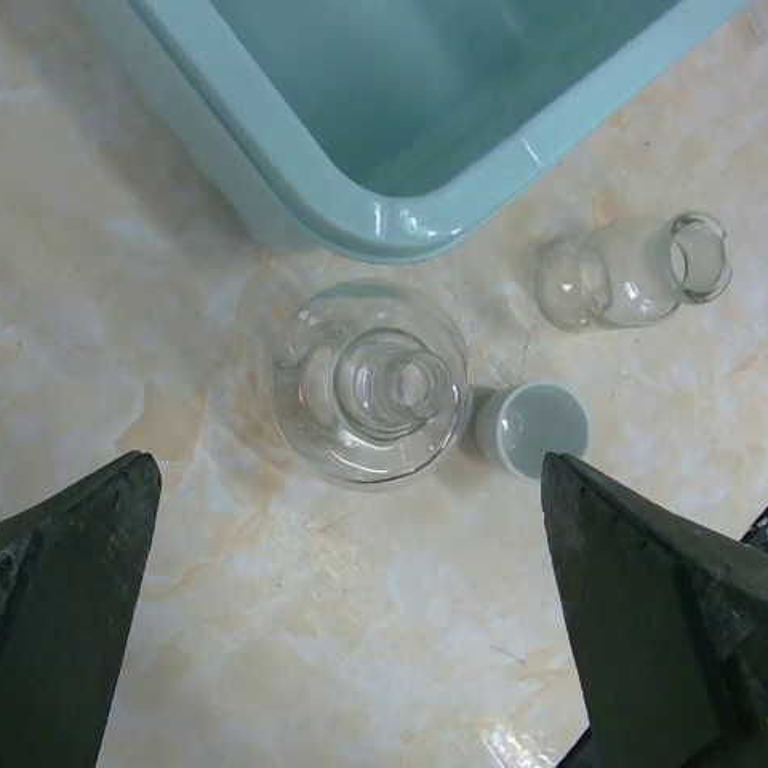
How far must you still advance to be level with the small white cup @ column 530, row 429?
Estimated 9.5 centimeters.
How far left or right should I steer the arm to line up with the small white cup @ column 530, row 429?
I'd say 7.8 centimeters to the right.
